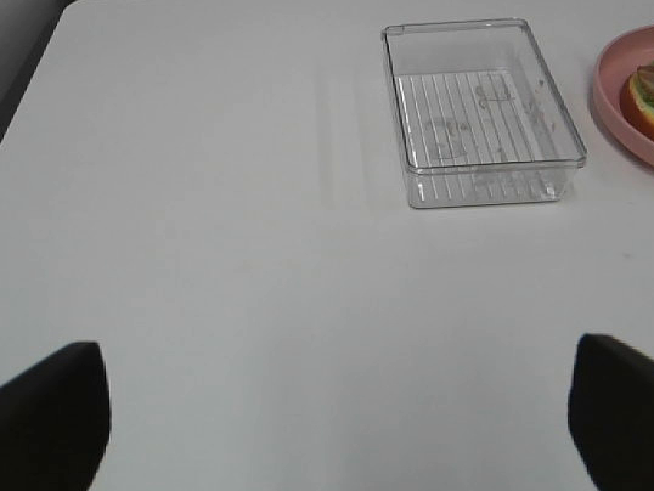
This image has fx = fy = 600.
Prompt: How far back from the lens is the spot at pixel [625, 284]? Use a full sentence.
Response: The scene depth at the spot at pixel [625, 284] is 42.2 centimetres.

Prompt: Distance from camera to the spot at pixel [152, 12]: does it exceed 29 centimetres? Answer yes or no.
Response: Yes

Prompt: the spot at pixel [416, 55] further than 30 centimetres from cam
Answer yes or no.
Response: Yes

